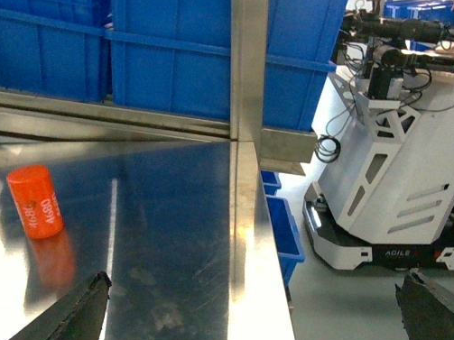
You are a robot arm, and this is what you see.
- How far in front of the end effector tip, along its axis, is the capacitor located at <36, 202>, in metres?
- To be level with the capacitor located at <36, 202>, the gripper must still advance 0.295 metres.
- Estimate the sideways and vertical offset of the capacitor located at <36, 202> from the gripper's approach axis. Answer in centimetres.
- The sideways and vertical offset from the gripper's axis to the capacitor located at <36, 202> is 23.3 centimetres left and 14.9 centimetres down.
